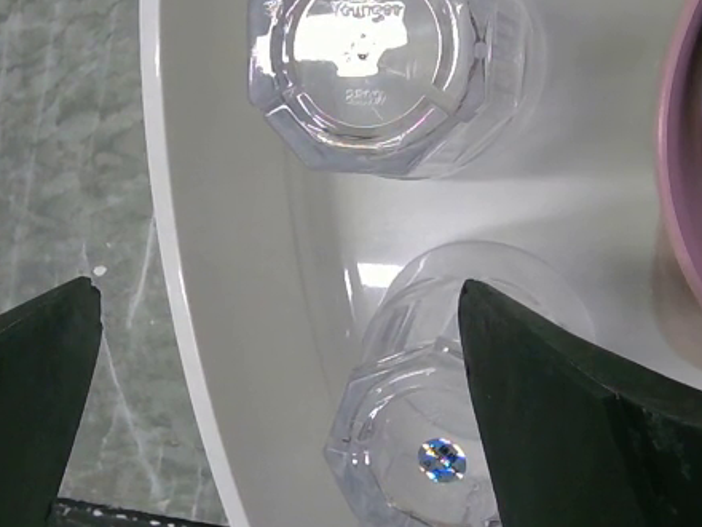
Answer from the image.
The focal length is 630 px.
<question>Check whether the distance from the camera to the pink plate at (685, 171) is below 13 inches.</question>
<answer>yep</answer>
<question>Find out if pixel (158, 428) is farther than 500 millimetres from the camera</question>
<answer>nope</answer>
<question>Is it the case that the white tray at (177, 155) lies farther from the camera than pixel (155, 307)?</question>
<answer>nope</answer>
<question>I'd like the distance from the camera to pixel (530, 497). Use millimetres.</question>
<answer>107 millimetres</answer>
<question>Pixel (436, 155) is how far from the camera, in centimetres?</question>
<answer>16.2 centimetres</answer>
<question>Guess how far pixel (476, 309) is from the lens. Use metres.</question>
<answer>0.138 metres</answer>
